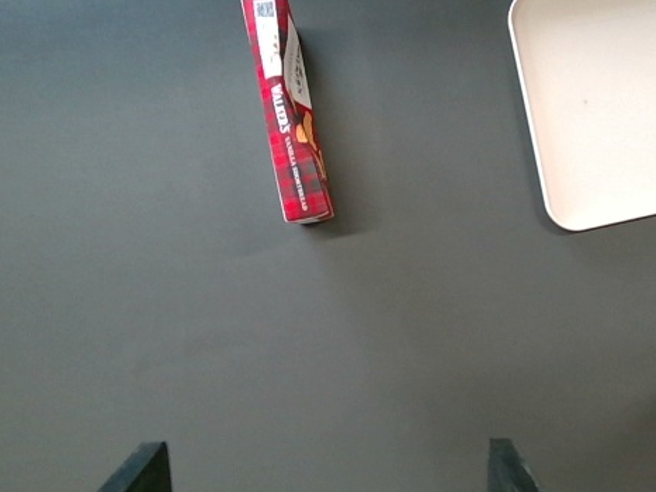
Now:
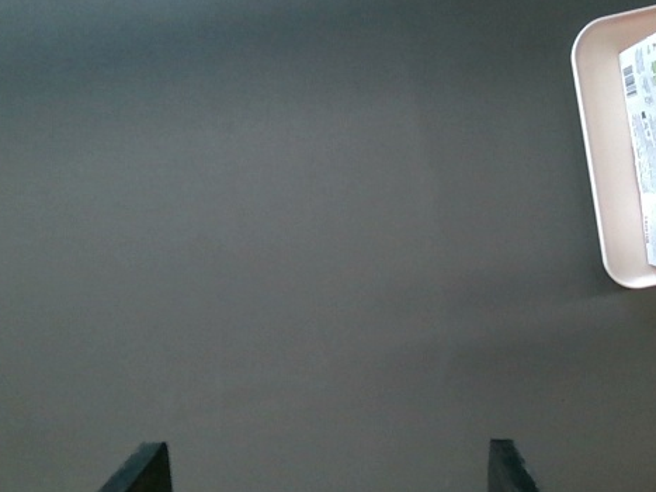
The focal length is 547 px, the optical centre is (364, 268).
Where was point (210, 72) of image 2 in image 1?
[180, 34]
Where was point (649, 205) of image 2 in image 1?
[582, 154]
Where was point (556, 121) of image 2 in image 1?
[498, 79]
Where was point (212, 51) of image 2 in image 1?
[183, 15]
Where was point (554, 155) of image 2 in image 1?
[496, 109]
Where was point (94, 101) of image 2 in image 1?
[70, 60]
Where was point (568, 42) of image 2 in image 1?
[505, 8]
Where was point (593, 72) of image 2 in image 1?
[529, 34]
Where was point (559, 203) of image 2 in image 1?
[503, 152]
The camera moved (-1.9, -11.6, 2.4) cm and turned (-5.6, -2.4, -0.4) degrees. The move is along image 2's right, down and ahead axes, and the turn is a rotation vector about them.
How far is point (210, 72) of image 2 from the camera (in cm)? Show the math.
Same point in image 1: (180, 34)
Lens distortion: small
With the camera's turn undone = (180, 34) rotated by (5.6, 2.4, 0.4) degrees = (199, -30)
Parallax in y = -30 - 72 = -102 px
Pixels from centre = -30 - 268 = -298 px
Depth = (focal length * move down - pixels from centre * move ahead) / parallax = (547 * (-11.6) - (-298) * 2.4) / (-102) = (-6345.2 - (-715.2)) / (-102) = -5630 / (-102) = 55.2 cm
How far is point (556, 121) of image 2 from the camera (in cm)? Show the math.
Same point in image 1: (498, 79)
Lens distortion: small
With the camera's turn undone = (498, 79) rotated by (5.6, 2.4, 0.4) degrees = (530, 15)
Parallax in y = 15 - 121 = -106 px
Pixels from centre = 15 - 268 = -253 px
Depth = (focal length * move down - pixels from centre * move ahead) / parallax = (547 * (-11.6) - (-253) * 2.4) / (-106) = (-6345.2 - (-607.2)) / (-106) = -5738 / (-106) = 54.1 cm
